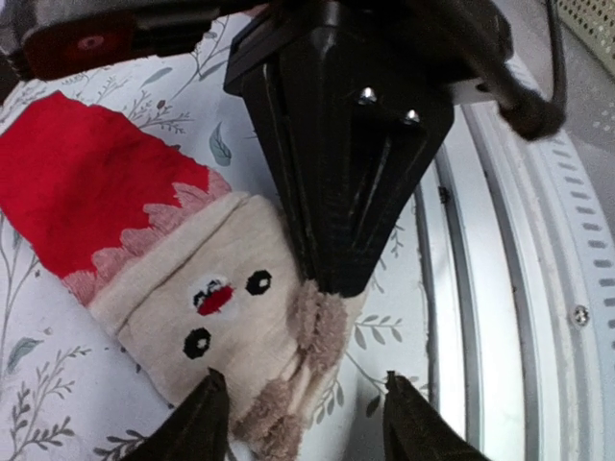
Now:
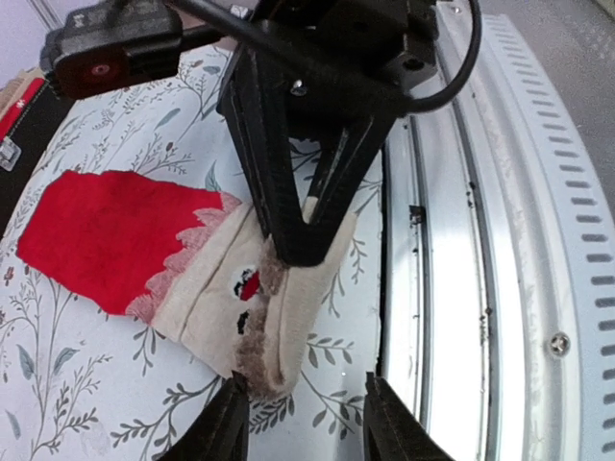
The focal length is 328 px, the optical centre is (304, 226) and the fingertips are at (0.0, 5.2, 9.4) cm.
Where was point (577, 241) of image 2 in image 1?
[580, 228]
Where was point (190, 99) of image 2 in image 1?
[185, 60]
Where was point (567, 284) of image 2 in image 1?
[577, 265]
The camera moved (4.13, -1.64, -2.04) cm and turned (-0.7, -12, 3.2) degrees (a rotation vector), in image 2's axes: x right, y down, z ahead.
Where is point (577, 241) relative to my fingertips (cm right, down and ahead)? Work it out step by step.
Match in image 1: (580, 228)
Lens distortion: too large to triangulate
Depth ≈ 12.1 cm
Right of the camera ≈ 13.2 cm
Down from the camera ≈ 0.8 cm
Offset = (right, down, depth) - fingertips = (13.2, 0.8, 12.1) - (0.0, 5.2, 9.4) = (13.2, -4.4, 2.7) cm
Between the fingers? no
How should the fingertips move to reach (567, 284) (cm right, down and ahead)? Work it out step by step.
Match in image 1: (577, 265)
Lens distortion: too large to triangulate
Depth ≈ 11.3 cm
Right of the camera ≈ 11.8 cm
Down from the camera ≈ 2.6 cm
Offset = (right, down, depth) - fingertips = (11.8, 2.6, 11.3) - (0.0, 5.2, 9.4) = (11.8, -2.6, 1.9) cm
Between the fingers? no
